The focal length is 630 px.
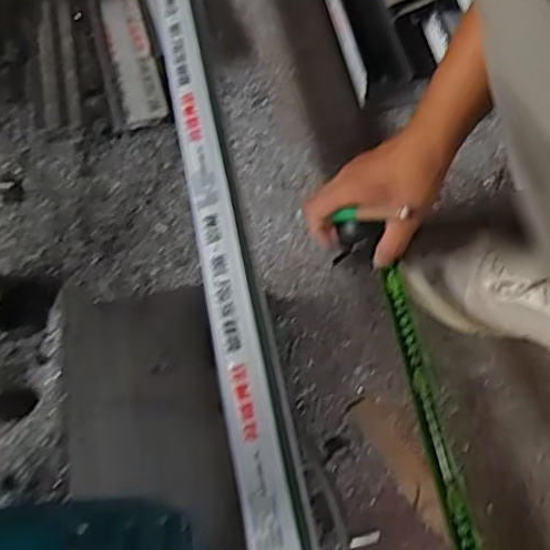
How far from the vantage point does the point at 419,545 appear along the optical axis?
1.821 feet

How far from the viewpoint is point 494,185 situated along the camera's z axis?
701 mm

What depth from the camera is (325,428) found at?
0.598m

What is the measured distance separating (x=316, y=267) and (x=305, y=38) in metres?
0.353

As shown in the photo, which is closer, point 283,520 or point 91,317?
point 283,520

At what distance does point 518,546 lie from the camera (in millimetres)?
545

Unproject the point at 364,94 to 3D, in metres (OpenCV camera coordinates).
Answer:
(0.107, -0.215, 0.730)

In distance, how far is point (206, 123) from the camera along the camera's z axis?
627mm

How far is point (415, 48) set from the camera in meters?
0.771

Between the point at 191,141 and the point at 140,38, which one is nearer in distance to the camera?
the point at 191,141

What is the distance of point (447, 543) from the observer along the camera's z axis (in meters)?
0.543

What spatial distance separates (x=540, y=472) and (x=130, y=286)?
447mm

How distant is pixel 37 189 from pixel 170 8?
25.5 centimetres

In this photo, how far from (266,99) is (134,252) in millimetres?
252

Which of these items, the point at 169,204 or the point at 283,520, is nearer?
the point at 283,520

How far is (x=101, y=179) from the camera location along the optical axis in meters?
0.734

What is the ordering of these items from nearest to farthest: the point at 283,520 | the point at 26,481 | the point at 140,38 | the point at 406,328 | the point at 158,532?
the point at 158,532 < the point at 283,520 < the point at 26,481 < the point at 406,328 < the point at 140,38

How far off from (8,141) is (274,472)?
0.536 m

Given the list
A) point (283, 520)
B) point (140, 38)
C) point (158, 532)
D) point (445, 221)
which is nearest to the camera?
point (158, 532)

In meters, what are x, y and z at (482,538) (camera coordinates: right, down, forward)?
(0.184, 0.231, 0.550)

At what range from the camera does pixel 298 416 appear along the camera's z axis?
60.3 cm

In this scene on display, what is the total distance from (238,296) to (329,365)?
13.9 cm

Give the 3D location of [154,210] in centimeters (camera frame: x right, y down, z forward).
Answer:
(-13.4, -7.4, 71.5)
